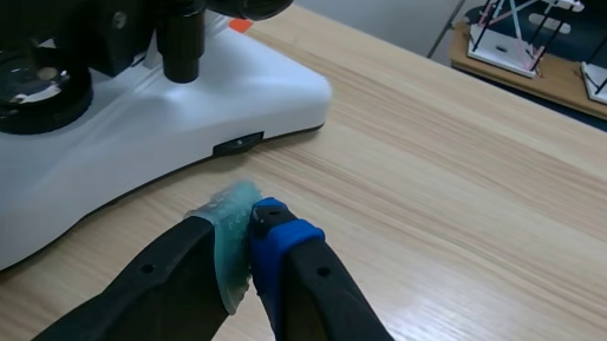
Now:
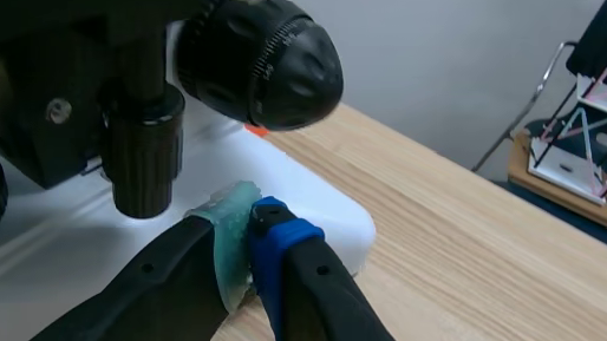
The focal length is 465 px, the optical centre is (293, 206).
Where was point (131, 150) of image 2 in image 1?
[180, 35]
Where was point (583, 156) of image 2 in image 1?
[514, 35]
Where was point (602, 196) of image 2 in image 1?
[532, 69]
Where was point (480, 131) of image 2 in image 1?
[425, 25]
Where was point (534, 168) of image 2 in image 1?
[472, 51]
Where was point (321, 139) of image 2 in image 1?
[284, 35]
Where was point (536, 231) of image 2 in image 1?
[455, 86]
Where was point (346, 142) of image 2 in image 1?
[304, 35]
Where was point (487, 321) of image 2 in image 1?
[418, 147]
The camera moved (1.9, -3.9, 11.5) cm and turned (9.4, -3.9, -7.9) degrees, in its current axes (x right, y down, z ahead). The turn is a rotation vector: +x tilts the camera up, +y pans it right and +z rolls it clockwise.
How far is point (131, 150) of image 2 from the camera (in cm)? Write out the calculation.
Same point in image 1: (180, 35)
Lens distortion: small
Corrected for the turn = (180, 35) rotated by (-9.4, 3.9, 7.9) degrees = (235, 108)
Parallax in x = 235 - 131 = 104 px
Pixels from centre = 235 - 293 = -58 px
Depth = (focal length * move right - pixels from centre * move ahead) / parallax = (465 * 1.9 - (-58) * 11.5) / 104 = (883.5 - (-667)) / 104 = 1550.5 / 104 = 14.9 cm
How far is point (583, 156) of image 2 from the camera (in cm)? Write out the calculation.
Same point in image 1: (514, 35)
Lens distortion: small
Corrected for the turn = (514, 35) rotated by (-9.4, 3.9, 7.9) degrees = (561, 146)
Parallax in x = 561 - 583 = -22 px
Pixels from centre = 561 - 293 = 268 px
Depth = (focal length * move right - pixels from centre * move ahead) / parallax = (465 * 1.9 - 268 * 11.5) / (-22) = (883.5 - 3082) / (-22) = -2198.5 / (-22) = 99.9 cm
